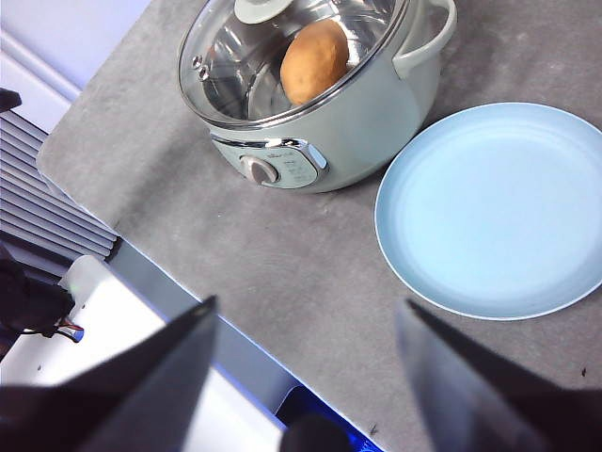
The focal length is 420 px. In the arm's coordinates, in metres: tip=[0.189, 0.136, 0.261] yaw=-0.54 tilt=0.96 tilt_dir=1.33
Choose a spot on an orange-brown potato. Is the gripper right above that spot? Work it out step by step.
Orange-brown potato: at (315, 56)
Going straight down, the gripper lands at: (428, 408)
Error right in the image ≈ -0.052 m
Error up in the image ≈ 0.305 m
Image right, in the arm's axes = (cos(yaw), sin(yaw)) = (cos(-0.54), sin(-0.54)) = (0.858, -0.514)
Image up, in the arm's axes = (-sin(yaw), cos(yaw)) = (0.514, 0.858)
Move = error right × image right + error up × image up = -0.052 × (0.858, -0.514) + 0.305 × (0.514, 0.858) = (0.112, 0.288) m
New position = tip + move = (0.189, 0.136) + (0.112, 0.288) = (0.301, 0.424) m
Length of the move = √(0.112² + 0.288²) = 0.309 m
Lined up (within 0.02 m)? 0.309 ≥ 0.02, so no
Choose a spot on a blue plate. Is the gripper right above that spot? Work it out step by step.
Blue plate: at (494, 212)
Going straight down, the gripper lands at: (428, 408)
Error right in the image ≈ 0.079 m
Error up in the image ≈ 0.154 m
Image right, in the arm's axes = (cos(yaw), sin(yaw)) = (cos(-0.54), sin(-0.54)) = (0.858, -0.514)
Image up, in the arm's axes = (-sin(yaw), cos(yaw)) = (0.514, 0.858)
Move = error right × image right + error up × image up = 0.079 × (0.858, -0.514) + 0.154 × (0.514, 0.858) = (0.147, 0.092) m
New position = tip + move = (0.189, 0.136) + (0.147, 0.092) = (0.336, 0.228) m
Length of the move = √(0.147² + 0.092²) = 0.173 m
Lined up (within 0.02 m)? 0.173 ≥ 0.02, so no
